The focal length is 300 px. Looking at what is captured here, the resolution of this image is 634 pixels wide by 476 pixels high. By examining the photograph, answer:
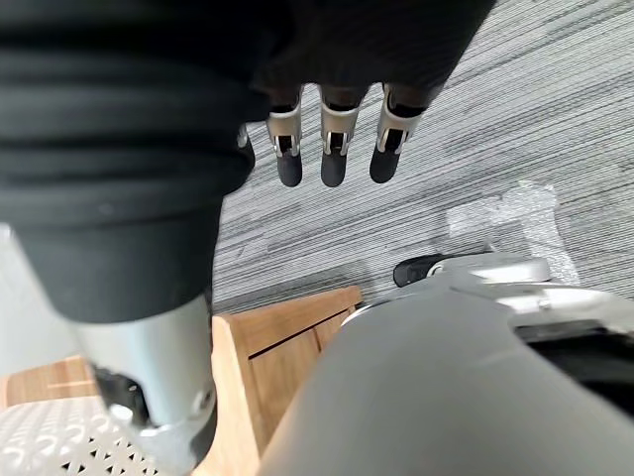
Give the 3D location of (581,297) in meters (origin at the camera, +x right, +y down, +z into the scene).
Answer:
(0.134, 0.023, 0.145)

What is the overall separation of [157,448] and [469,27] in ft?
0.388

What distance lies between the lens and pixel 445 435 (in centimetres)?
7.5

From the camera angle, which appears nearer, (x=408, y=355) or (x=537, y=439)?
(x=537, y=439)

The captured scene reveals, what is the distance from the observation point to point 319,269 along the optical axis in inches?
28.87

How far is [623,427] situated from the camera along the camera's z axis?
0.071 metres

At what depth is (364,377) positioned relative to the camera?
10.1 cm

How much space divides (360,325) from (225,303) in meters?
0.762

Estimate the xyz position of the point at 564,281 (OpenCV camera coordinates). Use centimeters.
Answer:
(47.1, 5.8, 55.0)

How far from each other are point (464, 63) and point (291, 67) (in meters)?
0.724

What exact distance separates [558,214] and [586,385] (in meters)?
0.600

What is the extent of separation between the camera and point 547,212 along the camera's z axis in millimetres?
561

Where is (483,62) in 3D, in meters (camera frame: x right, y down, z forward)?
(0.354, -0.378, 0.602)

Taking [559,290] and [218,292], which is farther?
[218,292]

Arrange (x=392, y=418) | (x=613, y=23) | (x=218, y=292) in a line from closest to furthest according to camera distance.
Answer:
(x=392, y=418)
(x=613, y=23)
(x=218, y=292)

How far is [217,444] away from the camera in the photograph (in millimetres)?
246

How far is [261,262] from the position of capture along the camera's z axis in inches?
31.45

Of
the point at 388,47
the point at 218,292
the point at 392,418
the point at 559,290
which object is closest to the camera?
the point at 388,47

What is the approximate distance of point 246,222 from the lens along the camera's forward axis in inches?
32.22

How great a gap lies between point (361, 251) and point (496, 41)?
1.649 ft

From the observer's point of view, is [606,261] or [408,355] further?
[606,261]

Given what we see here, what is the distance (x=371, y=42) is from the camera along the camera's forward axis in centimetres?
6.1

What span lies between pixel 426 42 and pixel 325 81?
24 millimetres
